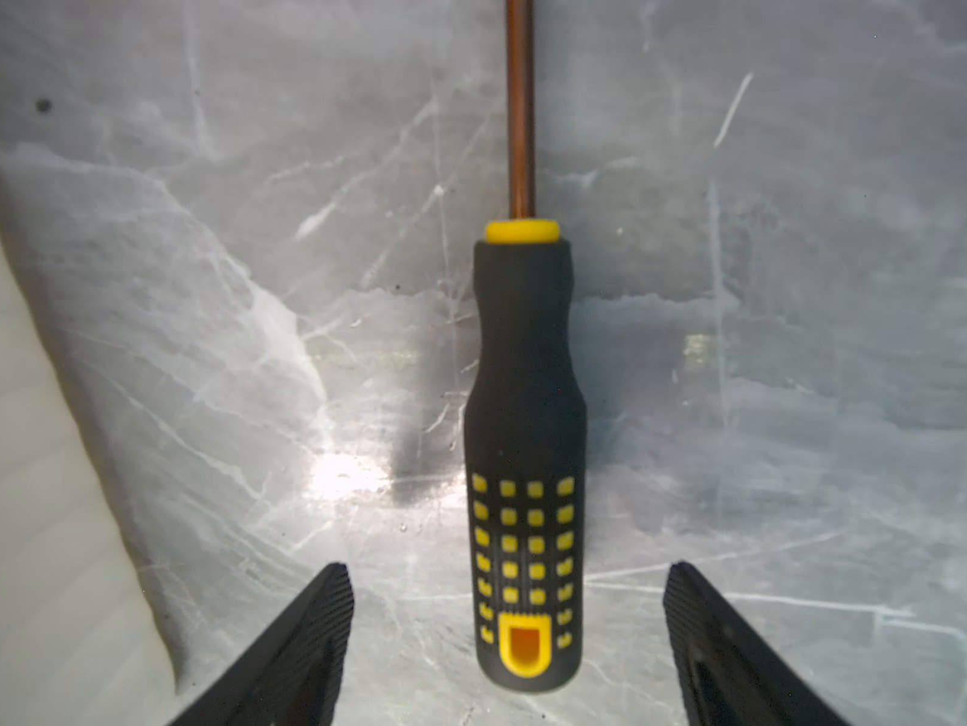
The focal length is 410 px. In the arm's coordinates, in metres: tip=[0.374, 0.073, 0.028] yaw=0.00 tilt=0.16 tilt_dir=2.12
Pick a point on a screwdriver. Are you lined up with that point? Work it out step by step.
Screwdriver: at (525, 439)
Where the gripper would land: (522, 591)
Error right in the picture ≈ 0.001 m
Error up in the picture ≈ 0.042 m
Picture right, in the arm's axes = (cos(yaw), sin(yaw)) = (cos(0.00), sin(0.00)) = (1.000, 0.000)
Picture up, in the arm's axes = (-sin(yaw), cos(yaw)) = (0.000, 1.000)
Move = error right × picture right + error up × picture up = 0.001 × (1.000, 0.000) + 0.042 × (0.000, 1.000) = (0.001, 0.042) m
New position = tip + move = (0.374, 0.073) + (0.001, 0.042) = (0.375, 0.115) m
Distance to move = √(0.001² + 0.042²) = 0.042 m
Lined up (within 0.02 m)? 0.042 ≥ 0.02, so no
